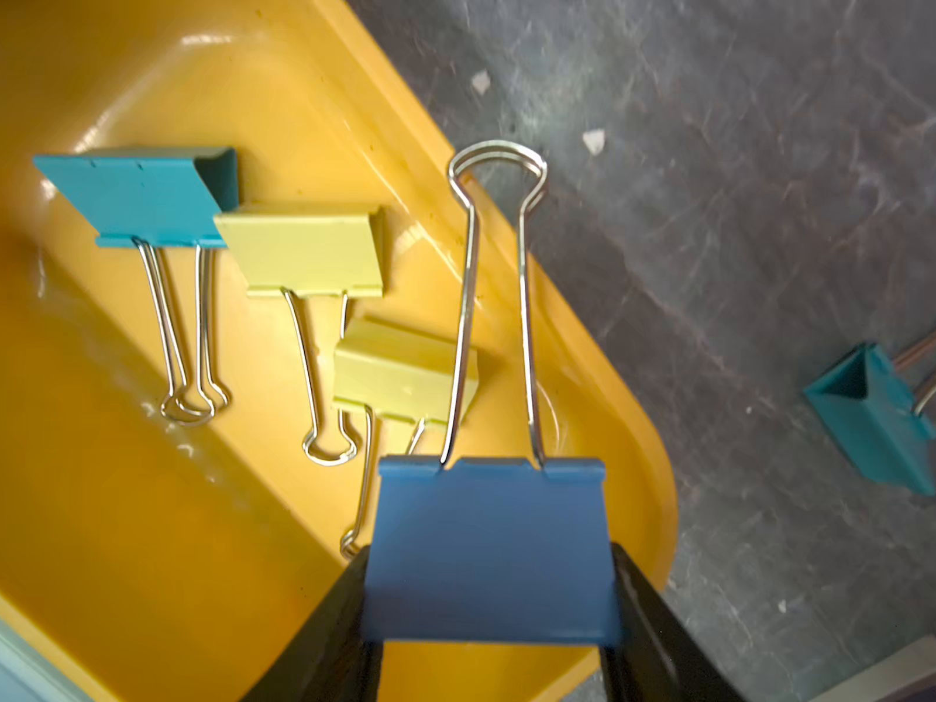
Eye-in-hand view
Looking at the picture, what's the actual width of the blue clip located at [148, 193], in cm? Round it. Don't use digits. -> three centimetres
